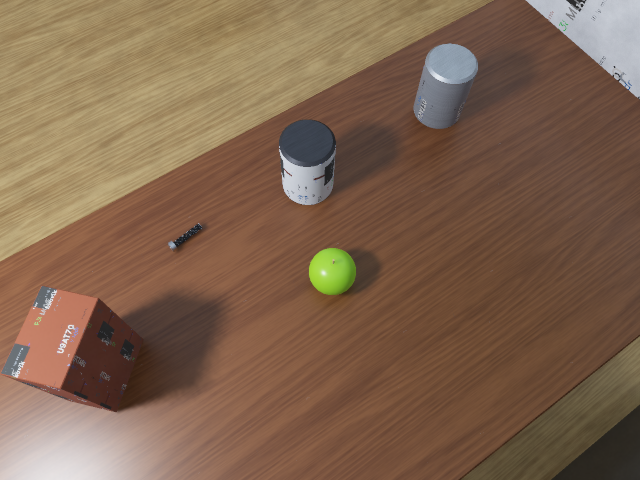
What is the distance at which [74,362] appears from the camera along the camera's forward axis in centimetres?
53.5

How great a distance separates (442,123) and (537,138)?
0.15 meters

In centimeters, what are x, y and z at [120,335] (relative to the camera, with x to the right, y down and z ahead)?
(-23.0, 11.0, 63.1)

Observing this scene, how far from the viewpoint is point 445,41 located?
92.9 centimetres

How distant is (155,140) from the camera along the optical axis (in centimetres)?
157.7

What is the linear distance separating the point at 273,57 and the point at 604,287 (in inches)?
50.25

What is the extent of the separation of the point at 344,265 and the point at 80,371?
1.061 ft

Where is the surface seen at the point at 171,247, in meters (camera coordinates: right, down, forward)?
(-0.202, 0.010, 0.746)

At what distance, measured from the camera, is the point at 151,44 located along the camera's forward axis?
5.679ft

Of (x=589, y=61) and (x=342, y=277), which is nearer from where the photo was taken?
(x=342, y=277)

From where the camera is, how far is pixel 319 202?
789mm

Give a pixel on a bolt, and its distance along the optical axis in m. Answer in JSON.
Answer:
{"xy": [184, 237], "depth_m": 0.756}

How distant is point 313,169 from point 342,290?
0.524 ft

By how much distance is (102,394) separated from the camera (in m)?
0.61

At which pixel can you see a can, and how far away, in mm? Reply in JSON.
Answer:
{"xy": [444, 85], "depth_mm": 761}

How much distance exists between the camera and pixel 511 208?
31.27 inches

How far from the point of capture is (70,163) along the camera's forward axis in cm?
154.1

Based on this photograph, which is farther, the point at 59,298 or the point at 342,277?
the point at 342,277

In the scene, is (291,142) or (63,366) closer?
(63,366)
